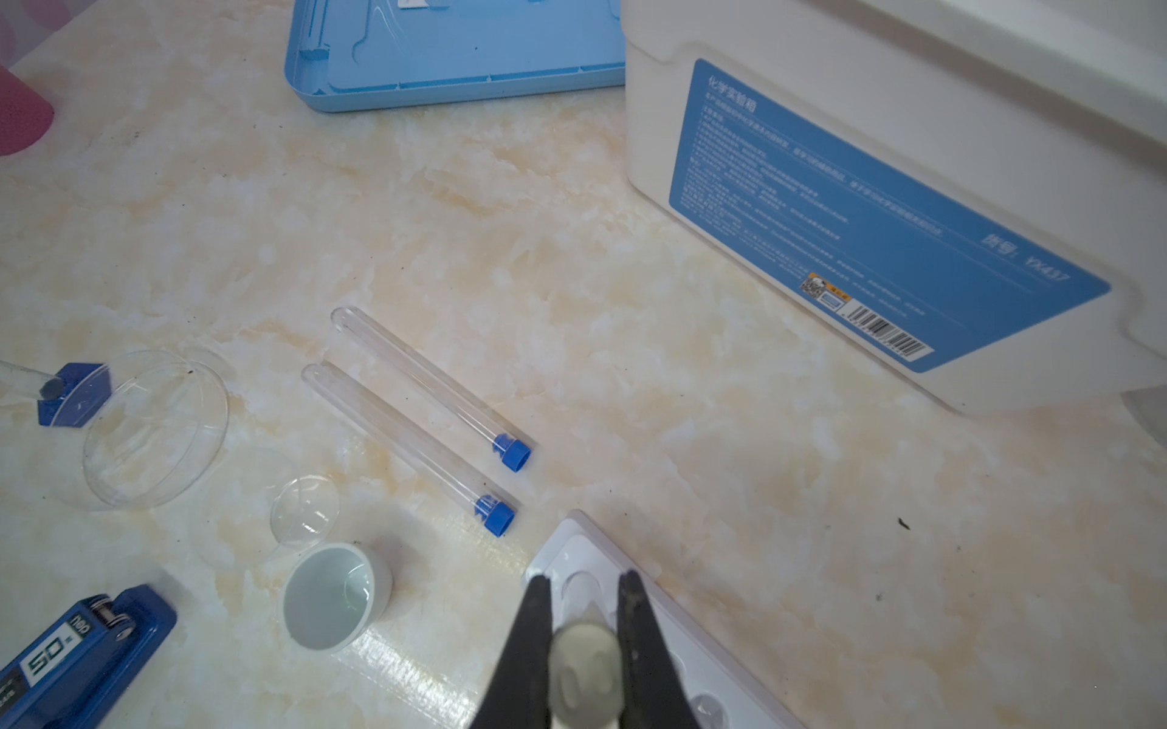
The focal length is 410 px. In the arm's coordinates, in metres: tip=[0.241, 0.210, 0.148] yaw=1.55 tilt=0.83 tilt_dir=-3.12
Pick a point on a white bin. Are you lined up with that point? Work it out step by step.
White bin: at (918, 155)
Where the gripper would land if lowered vertically: (575, 598)
Gap right in the picture ≈ 0.129 m
Gap up in the picture ≈ 0.138 m
Picture right, in the arm's axes = (cos(yaw), sin(yaw)) = (cos(1.55), sin(1.55)) = (0.021, 1.000)
Picture up, in the arm's axes = (-sin(yaw), cos(yaw)) = (-1.000, 0.021)
Move = gap right · picture right + gap up · picture up = 0.129 · (0.021, 1.000) + 0.138 · (-1.000, 0.021) = (-0.135, 0.132) m
Goal = tip + move = (0.241, 0.210) + (-0.135, 0.132) = (0.106, 0.342) m
Length of the move = √((-0.135)² + 0.132²) = 0.189 m
Lined up (within 0.02 m)? 0.189 ≥ 0.02, so no
